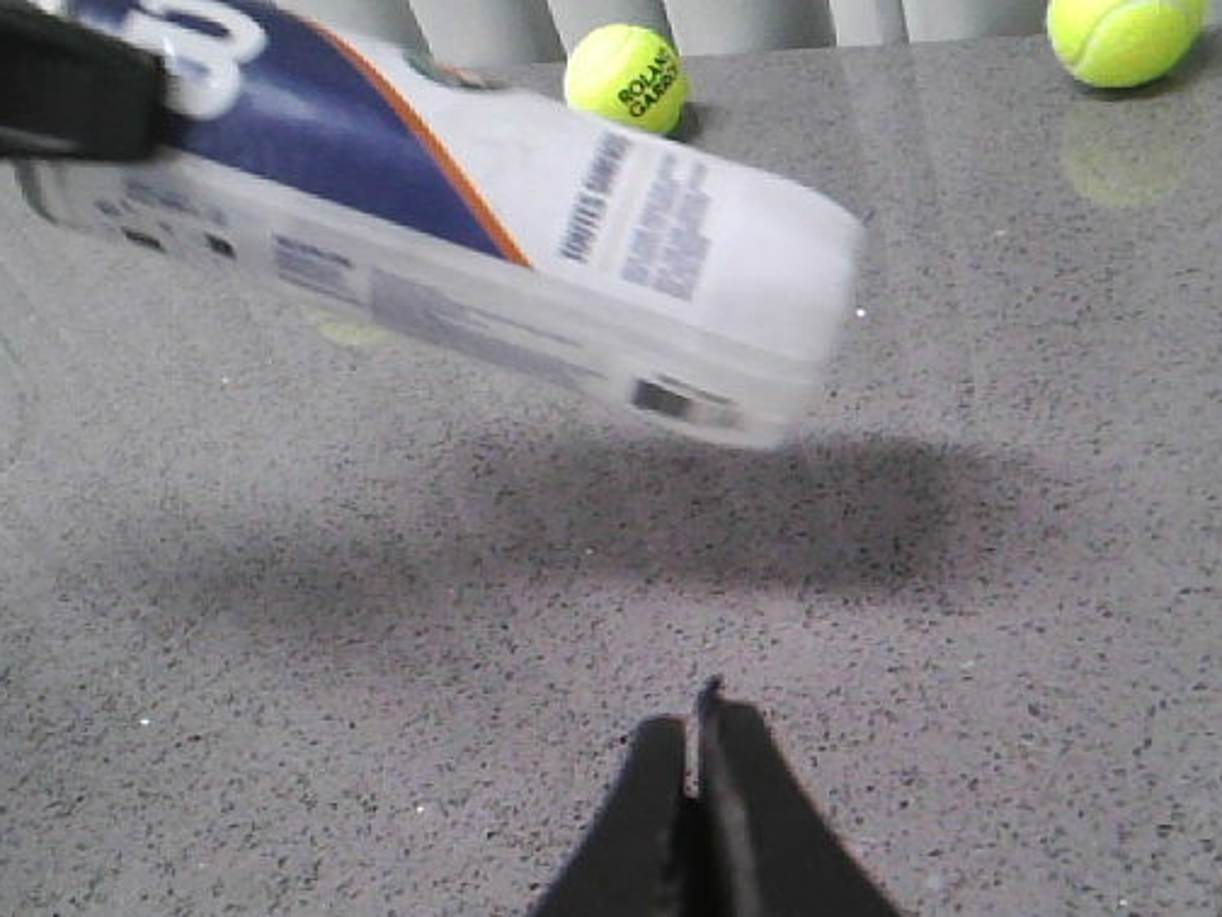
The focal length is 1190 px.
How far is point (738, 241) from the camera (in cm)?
29.8
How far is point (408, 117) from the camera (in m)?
0.292
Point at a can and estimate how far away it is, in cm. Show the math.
Location: (444, 224)
Edge pixels: (387, 326), (469, 88)
Apparent size = sqrt((469 - 387)^2 + (326 - 88)^2) = 252 px
Actual size ≈ 6.4 cm
Distance from the camera = focal length * actual size / apparent size = 1190 * 6.4 / 252 = 30.2 cm
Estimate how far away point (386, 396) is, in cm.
55.2
